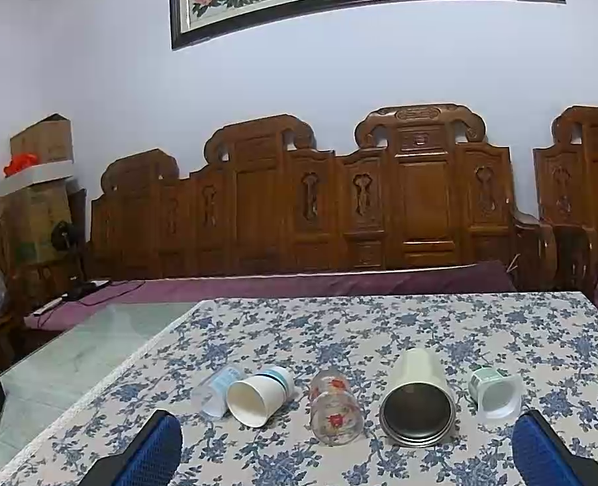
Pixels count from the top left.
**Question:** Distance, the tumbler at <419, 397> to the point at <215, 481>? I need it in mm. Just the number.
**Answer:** 270

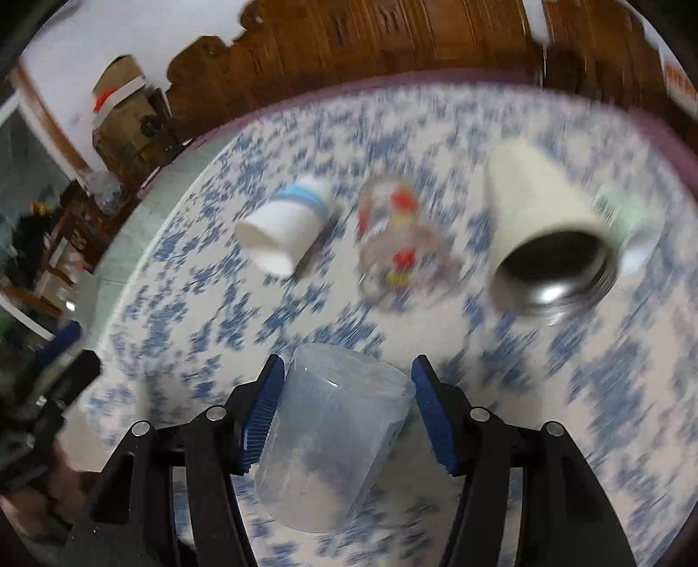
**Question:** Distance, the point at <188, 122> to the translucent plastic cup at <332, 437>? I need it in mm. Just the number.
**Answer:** 2016

